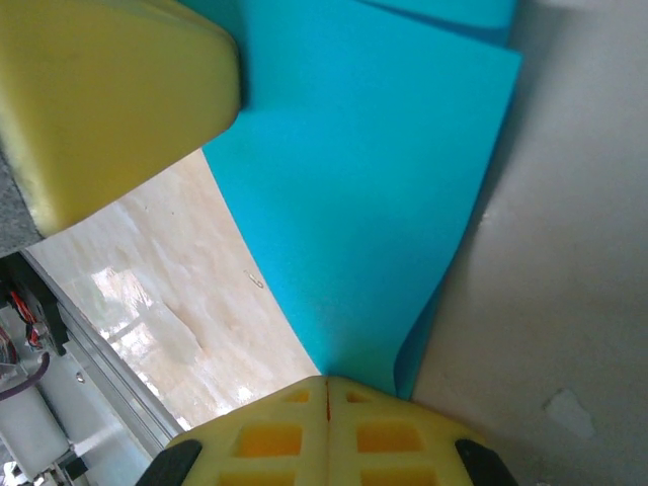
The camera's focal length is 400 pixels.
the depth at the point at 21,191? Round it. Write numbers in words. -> five centimetres
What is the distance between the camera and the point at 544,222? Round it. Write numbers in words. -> five centimetres
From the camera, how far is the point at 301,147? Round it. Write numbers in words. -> seven centimetres
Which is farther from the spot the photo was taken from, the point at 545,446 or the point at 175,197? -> the point at 175,197
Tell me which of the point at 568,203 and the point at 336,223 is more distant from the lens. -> the point at 336,223
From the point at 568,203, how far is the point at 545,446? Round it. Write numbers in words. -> four centimetres
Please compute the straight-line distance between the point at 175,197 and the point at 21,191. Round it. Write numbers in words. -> six centimetres
